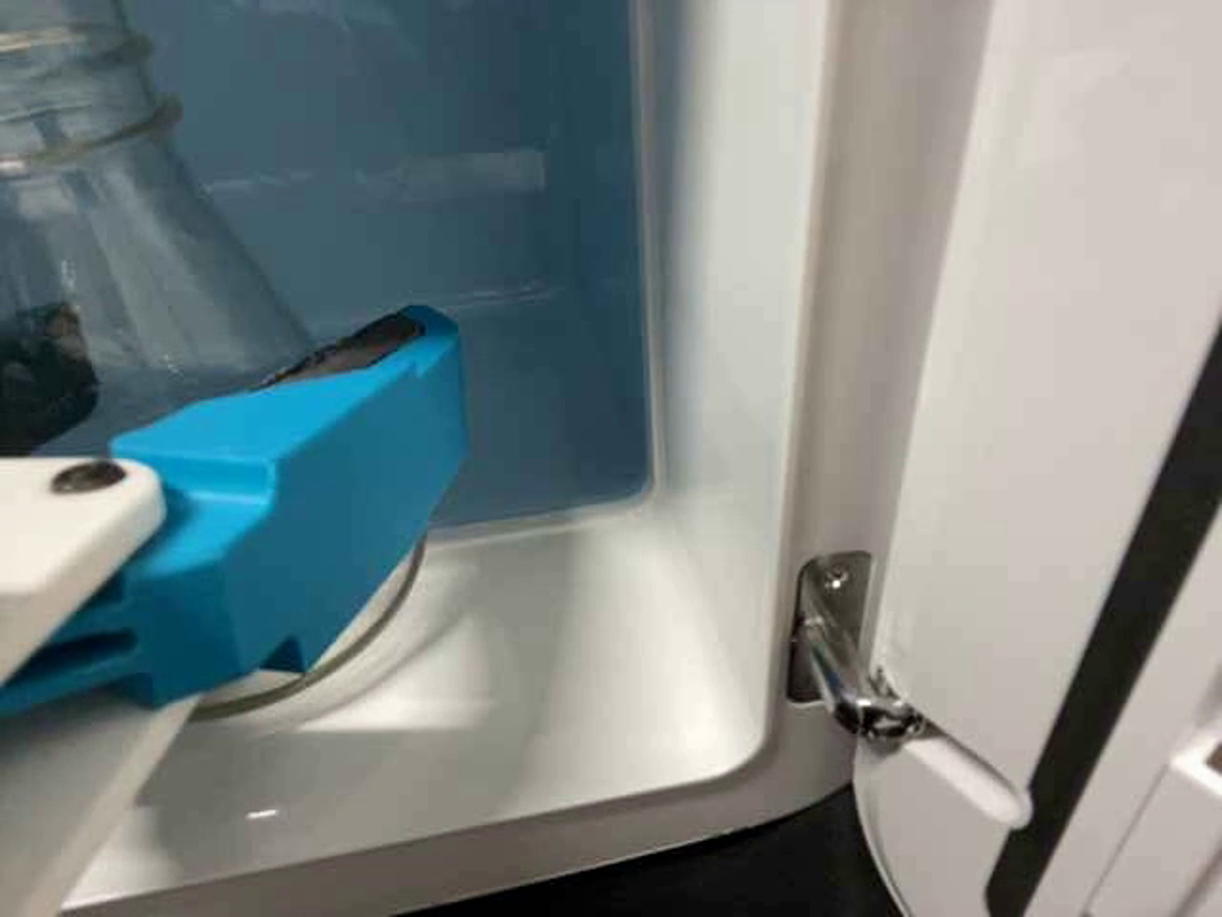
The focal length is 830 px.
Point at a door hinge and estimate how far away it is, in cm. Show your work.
Position in the image: (829, 669)
Edges: (809, 562), (867, 738)
Size in pixels = √((867 - 809)² + (738 - 562)²) = 185 px
Actual size ≈ 2.8 cm
Depth = focal length · actual size / size in pixels = 830 · 2.8 / 185 = 12.6 cm
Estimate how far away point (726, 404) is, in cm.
14.7
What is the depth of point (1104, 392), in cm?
8.5
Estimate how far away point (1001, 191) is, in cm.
8.8
